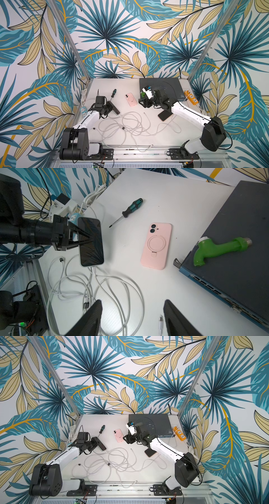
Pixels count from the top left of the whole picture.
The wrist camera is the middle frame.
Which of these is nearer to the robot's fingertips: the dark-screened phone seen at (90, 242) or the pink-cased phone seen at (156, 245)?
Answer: The pink-cased phone
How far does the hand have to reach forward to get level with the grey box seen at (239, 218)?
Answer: Approximately 17.1cm
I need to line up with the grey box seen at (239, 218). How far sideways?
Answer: Right: 25.4cm
